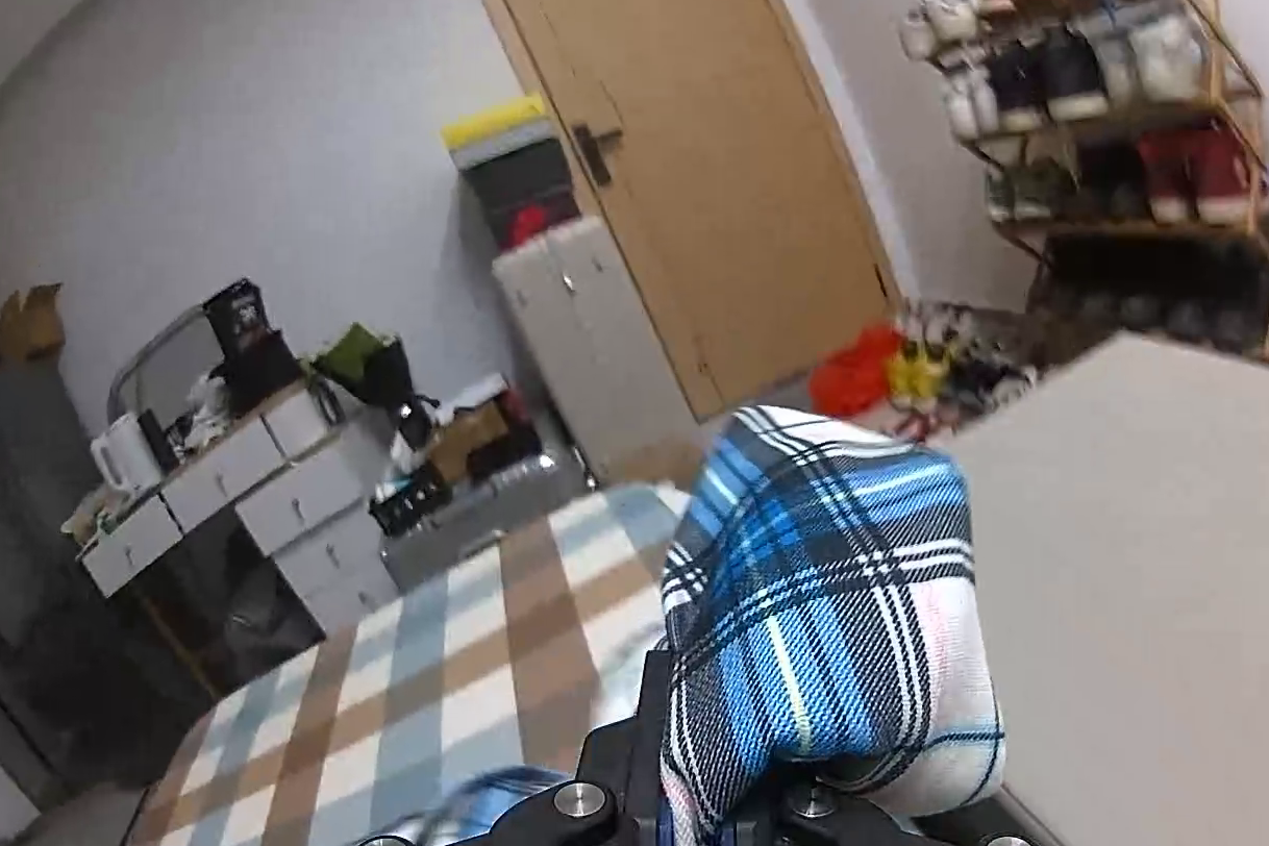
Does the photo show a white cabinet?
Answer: Yes
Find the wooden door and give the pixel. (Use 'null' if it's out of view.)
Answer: column 676, row 115
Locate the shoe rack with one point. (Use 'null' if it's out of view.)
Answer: column 1114, row 94
